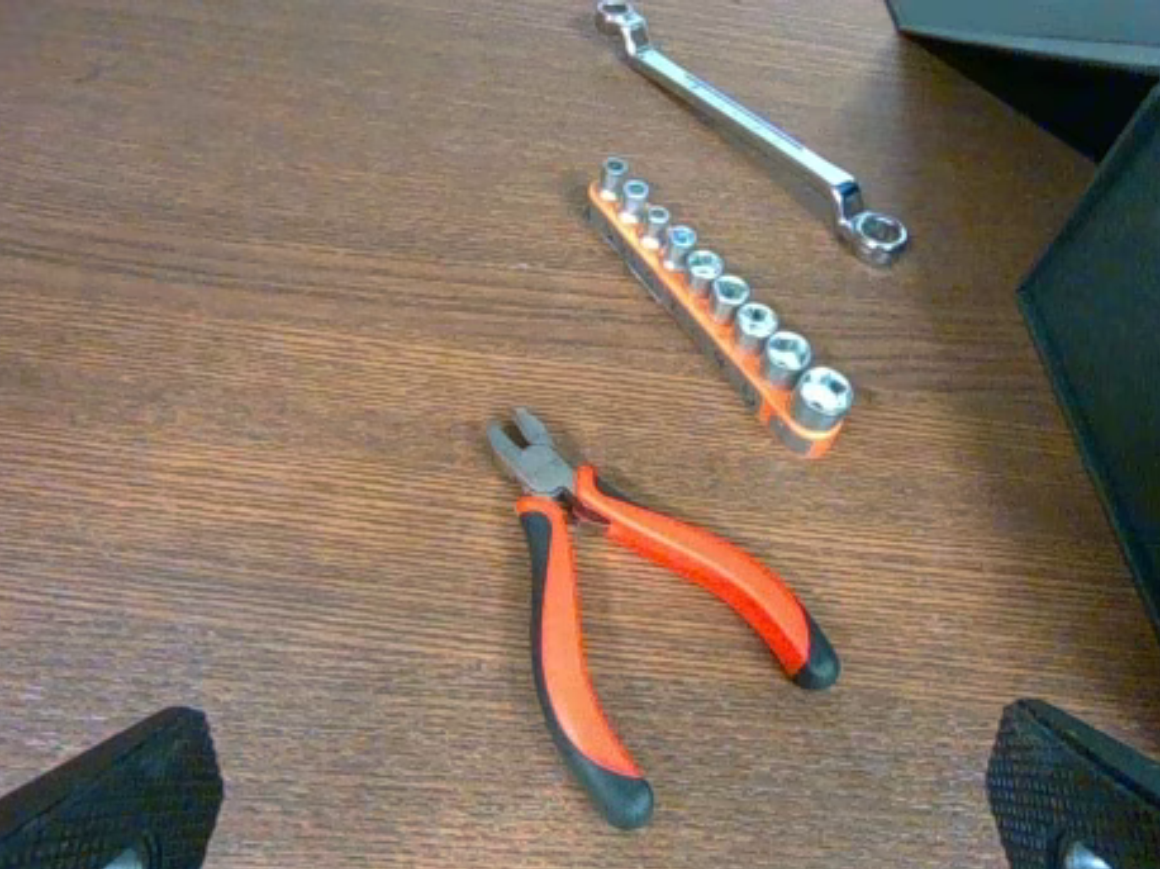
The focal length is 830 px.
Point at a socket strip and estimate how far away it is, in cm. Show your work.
Location: (796, 393)
Endpoints: (689, 333), (741, 281)
Apparent size = sqrt((741 - 689)^2 + (333 - 281)^2) = 74 px
Physical size ≈ 2.2 cm
Distance from the camera = focal length * physical size / apparent size = 830 * 2.2 / 74 = 24.7 cm
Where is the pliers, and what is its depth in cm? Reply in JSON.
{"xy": [566, 497], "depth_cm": 21.6}
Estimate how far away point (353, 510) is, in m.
0.218
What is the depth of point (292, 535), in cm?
21.2
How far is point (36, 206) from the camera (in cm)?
26.3
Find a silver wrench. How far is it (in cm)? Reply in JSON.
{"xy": [870, 229], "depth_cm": 28.9}
